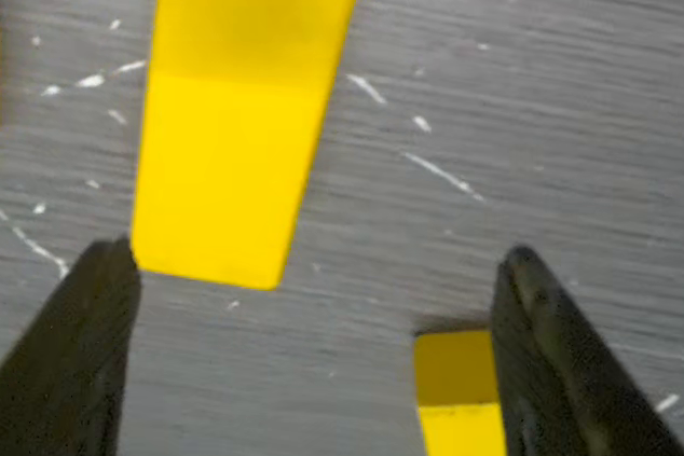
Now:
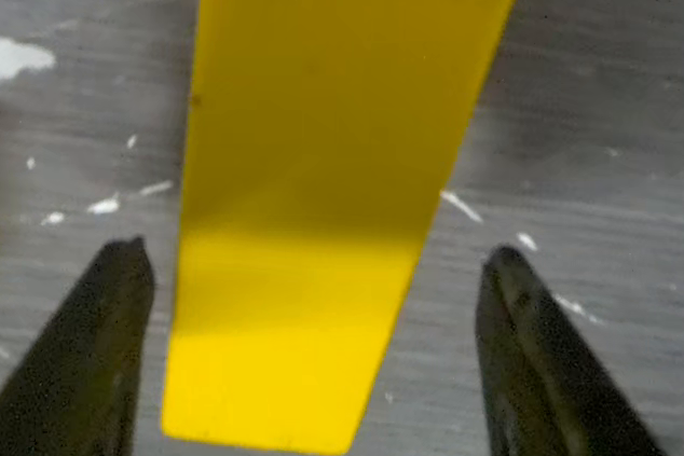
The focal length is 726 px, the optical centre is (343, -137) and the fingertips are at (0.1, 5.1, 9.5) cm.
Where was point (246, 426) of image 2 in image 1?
[196, 260]
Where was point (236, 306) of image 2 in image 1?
[189, 157]
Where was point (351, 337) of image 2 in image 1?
[273, 186]
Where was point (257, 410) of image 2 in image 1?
[203, 247]
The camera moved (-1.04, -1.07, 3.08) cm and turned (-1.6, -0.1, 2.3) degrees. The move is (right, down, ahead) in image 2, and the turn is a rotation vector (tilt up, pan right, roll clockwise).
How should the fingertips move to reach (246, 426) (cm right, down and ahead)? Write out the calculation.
Same point in image 1: (196, 260)
Lens distortion: small
Without the rotation = (196, 260) rotated by (1.6, 0.1, -2.3) degrees = (215, 239)
Shift in y = 239 - 426 = -187 px
Pixels from centre = 239 - (-137) = 376 px
Depth = (focal length · move down - pixels from centre · move ahead) / shift = (726 · (-1.07) - 376 · 3.08) / (-187) = (-776.82 - 1158.08) / (-187) = -1934.9 / (-187) = 10.3 cm
Right of the camera ≈ -1.4 cm
Down from the camera ≈ 7.4 cm
From the fingertips = (right, down, depth) - fingertips = (-1.4, 7.4, 10.3) - (0.1, 5.1, 9.5) = (-1.5, 2.3, 0.8) cm
Between the fingers? no
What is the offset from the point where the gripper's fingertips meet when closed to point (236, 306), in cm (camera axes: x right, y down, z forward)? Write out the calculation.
Same point in image 1: (189, 157)
Lens distortion: small
Without the rotation = (189, 157) rotated by (1.6, 0.1, -2.3) degrees = (203, 139)
Shift in y = 139 - 306 = -167 px
Pixels from centre = 139 - (-137) = 276 px
Depth = (focal length · move down - pixels from centre · move ahead) / shift = (726 · (-1.07) - 276 · 3.08) / (-167) = (-776.82 - 850.08) / (-167) = -1626.9 / (-167) = 9.7 cm
Right of the camera ≈ -1.4 cm
Down from the camera ≈ 5.6 cm
From the fingertips = (right, down, depth) - fingertips = (-1.4, 5.6, 9.7) - (0.1, 5.1, 9.5) = (-1.5, 0.5, 0.2) cm
Between the fingers? yes
